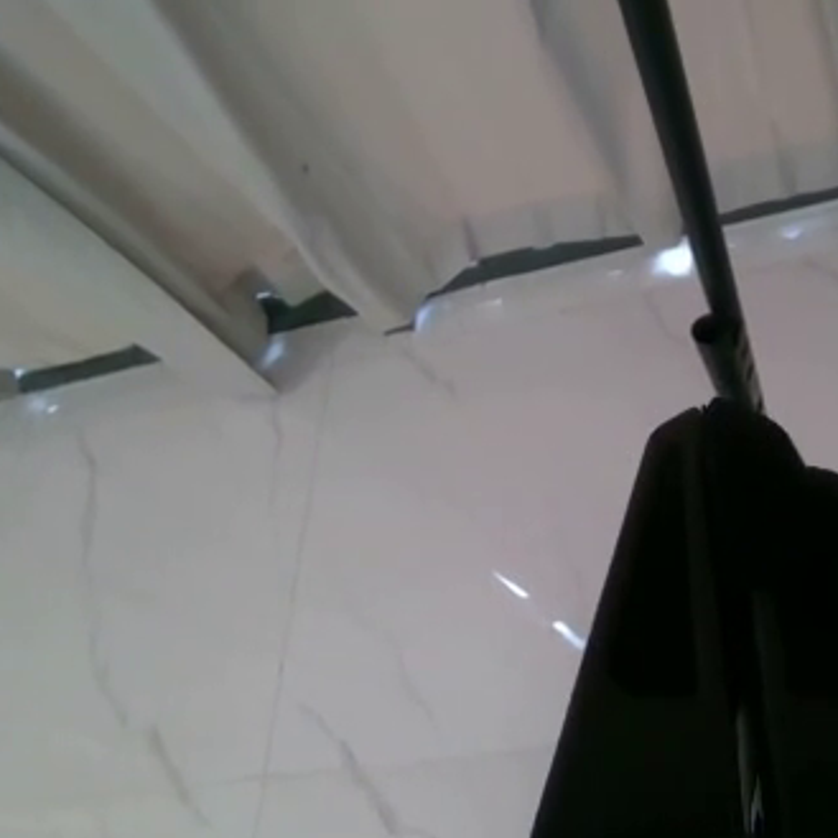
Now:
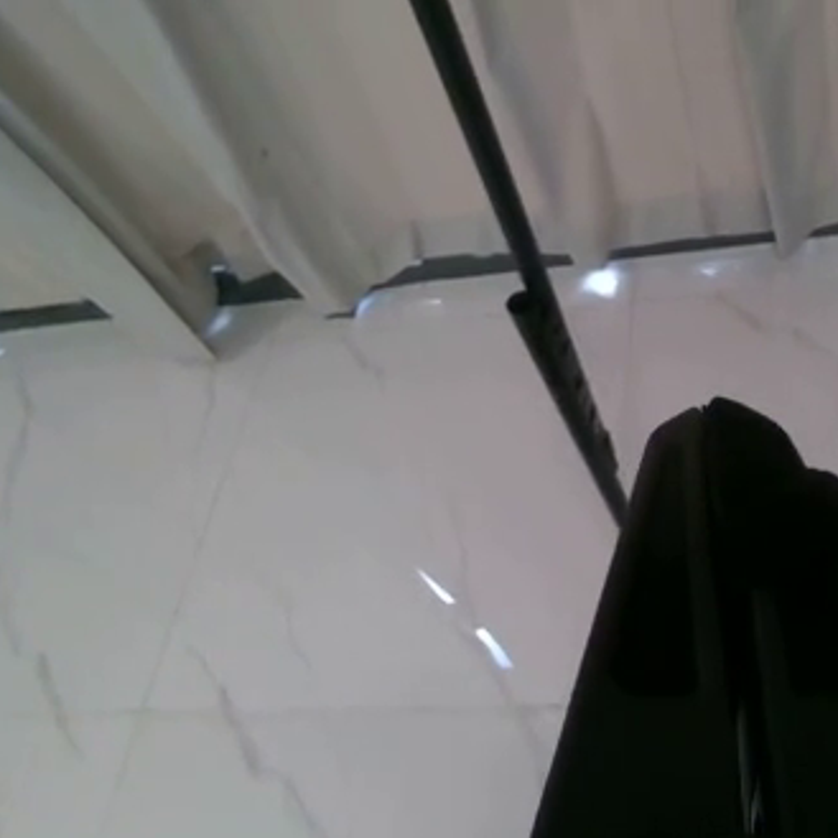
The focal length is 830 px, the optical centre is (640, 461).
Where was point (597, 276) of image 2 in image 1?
[669, 254]
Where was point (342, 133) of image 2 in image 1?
[383, 135]
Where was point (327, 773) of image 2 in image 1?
[469, 826]
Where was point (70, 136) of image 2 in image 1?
[97, 178]
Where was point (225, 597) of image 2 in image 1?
[329, 646]
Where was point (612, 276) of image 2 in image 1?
[686, 252]
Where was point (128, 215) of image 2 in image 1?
[167, 253]
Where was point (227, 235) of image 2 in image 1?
[272, 259]
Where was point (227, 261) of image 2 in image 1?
[273, 285]
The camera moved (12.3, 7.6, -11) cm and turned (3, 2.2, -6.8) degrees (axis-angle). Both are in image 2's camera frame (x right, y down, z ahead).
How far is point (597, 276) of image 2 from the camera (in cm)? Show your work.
In image 1: (669, 254)
Lens distortion: small
Without the rotation = (669, 254) rotated by (-3, -2.2, 6.8) degrees = (658, 303)
Disparity in x = 658 - 597 = 61 px
Pixels from centre = 658 - 640 = 18 px
Depth = (focal length * move right - pixels from centre * move ahead) / disparity = (830 * 12.3 - 18 * (-11)) / 61 = (10209 - (-198)) / 61 = 10407 / 61 = 170.6 cm
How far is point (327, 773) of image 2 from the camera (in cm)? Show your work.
In image 1: (469, 826)
Lens distortion: small
Without the rotation = (469, 826) rotated by (-3, -2.2, 6.8) degrees = (385, 857)
Disparity in y = 857 - 773 = 84 px
Pixels from centre = 857 - 461 = 396 px
Depth = (focal length * move down - pixels from centre * move ahead) / disparity = (830 * 7.6 - 396 * (-11)) / 84 = (6308 - (-4356)) / 84 = 10664 / 84 = 127.0 cm
